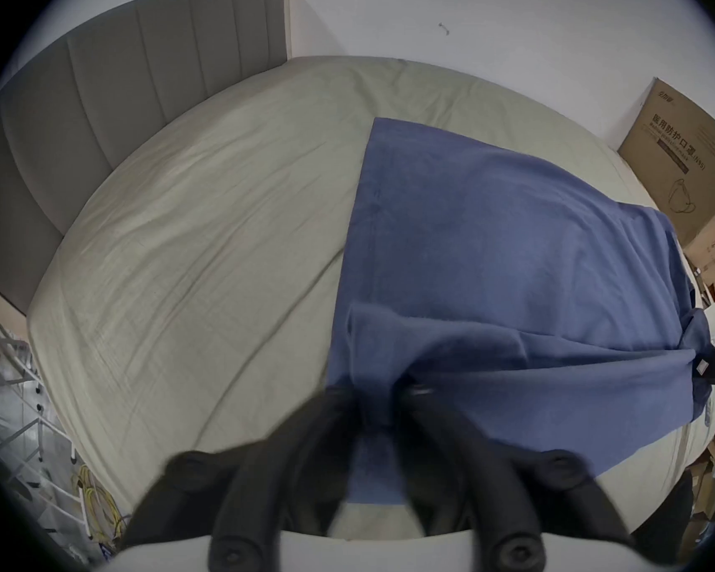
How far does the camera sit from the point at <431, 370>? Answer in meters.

The distance between the lens and the point at <431, 370> is 0.134 meters.

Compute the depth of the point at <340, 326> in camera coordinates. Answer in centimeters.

Looking through the camera, the point at <340, 326> is about 13.5 centimeters away.

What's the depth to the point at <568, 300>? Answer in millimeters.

From the lens, the point at <568, 300> is about 156 millimeters away.

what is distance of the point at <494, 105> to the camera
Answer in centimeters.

Along the camera's viewing axis, the point at <494, 105> is 36.6 centimeters out.

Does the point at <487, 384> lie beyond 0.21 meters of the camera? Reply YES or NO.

NO

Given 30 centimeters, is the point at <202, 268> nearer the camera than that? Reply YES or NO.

YES

